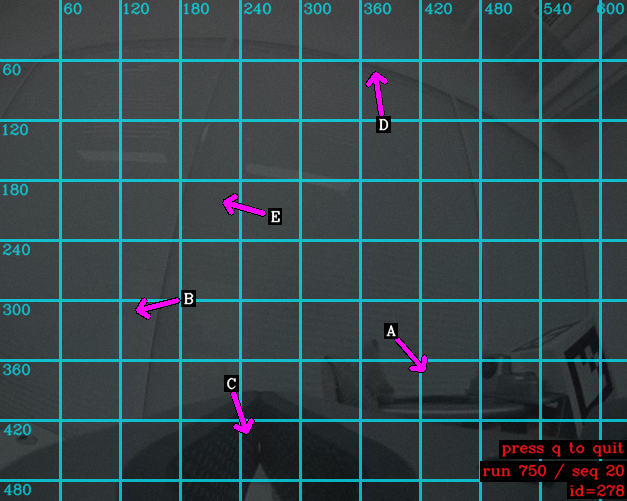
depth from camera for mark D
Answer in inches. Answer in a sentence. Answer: The depth is 40.8 inches.
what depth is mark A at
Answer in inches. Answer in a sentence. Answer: Mark A sits about 28.4 inches away.
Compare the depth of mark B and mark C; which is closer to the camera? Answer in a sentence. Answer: The nearer one is mark C.
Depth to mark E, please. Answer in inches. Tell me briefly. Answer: 27.5 inches.
